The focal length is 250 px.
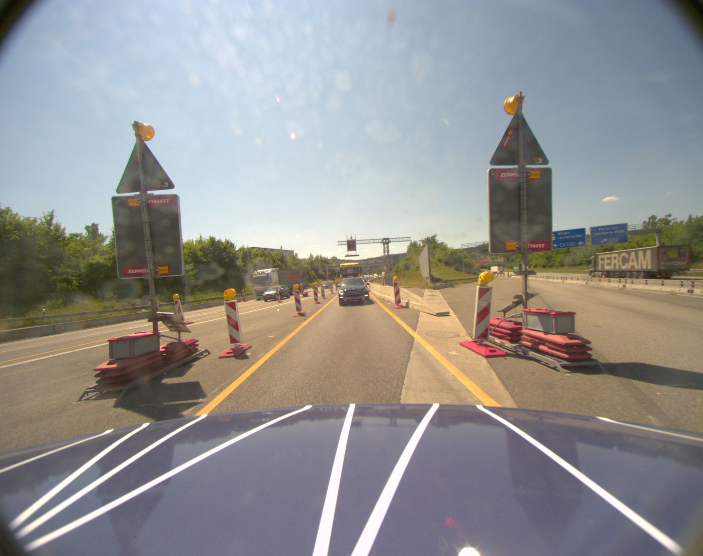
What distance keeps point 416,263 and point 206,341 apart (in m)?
56.5

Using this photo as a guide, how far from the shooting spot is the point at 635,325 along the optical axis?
6.87 meters

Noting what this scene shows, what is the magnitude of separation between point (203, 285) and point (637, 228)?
252 feet

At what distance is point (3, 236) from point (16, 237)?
7.18ft

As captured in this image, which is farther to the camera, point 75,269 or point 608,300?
point 75,269

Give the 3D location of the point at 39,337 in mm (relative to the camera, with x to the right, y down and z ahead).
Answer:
(-16194, 2892, 12740)

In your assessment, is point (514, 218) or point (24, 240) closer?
point (514, 218)

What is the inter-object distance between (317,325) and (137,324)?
544 inches

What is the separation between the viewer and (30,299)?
24509 millimetres

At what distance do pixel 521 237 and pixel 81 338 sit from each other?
57.0ft

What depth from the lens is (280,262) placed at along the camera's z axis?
238 ft

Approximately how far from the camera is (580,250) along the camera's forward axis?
78.1m

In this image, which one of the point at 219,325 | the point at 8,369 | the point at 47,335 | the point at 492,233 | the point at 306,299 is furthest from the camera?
the point at 306,299

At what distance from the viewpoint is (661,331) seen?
6204 mm

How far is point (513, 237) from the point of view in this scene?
4.63m

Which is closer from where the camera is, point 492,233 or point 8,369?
point 492,233

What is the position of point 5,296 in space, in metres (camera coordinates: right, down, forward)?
(-33.29, 1.52, 23.61)

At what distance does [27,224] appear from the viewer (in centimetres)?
2541

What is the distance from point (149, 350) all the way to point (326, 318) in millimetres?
7343

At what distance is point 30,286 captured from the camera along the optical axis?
25.1 m

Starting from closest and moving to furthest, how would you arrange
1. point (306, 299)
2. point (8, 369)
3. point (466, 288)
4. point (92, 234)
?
1. point (8, 369)
2. point (466, 288)
3. point (306, 299)
4. point (92, 234)

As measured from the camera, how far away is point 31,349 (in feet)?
31.7

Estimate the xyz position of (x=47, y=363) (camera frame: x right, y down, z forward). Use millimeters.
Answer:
(-8442, 2295, 6826)
